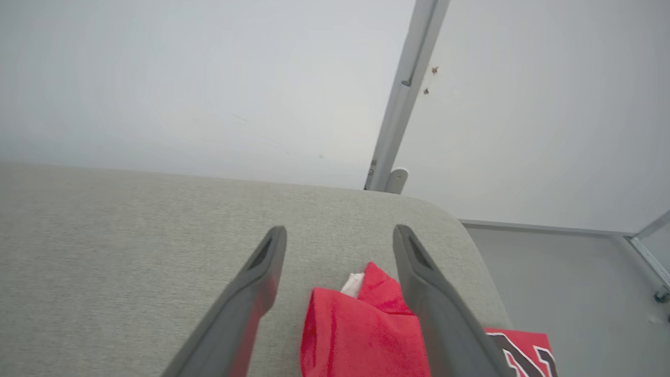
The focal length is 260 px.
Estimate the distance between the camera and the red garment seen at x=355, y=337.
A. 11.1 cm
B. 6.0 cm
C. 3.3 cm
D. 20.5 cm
D

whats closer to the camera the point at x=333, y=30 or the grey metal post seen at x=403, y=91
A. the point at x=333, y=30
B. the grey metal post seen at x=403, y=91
A

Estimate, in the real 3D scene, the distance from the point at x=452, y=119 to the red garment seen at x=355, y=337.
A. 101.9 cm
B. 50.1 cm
B

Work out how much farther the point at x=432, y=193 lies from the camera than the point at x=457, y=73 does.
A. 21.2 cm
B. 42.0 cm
A

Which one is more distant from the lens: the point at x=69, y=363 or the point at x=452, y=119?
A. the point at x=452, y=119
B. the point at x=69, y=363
A

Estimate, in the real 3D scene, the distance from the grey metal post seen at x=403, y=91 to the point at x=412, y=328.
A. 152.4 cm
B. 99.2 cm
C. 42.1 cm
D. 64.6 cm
C

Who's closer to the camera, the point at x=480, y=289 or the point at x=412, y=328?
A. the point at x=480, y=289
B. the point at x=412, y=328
B

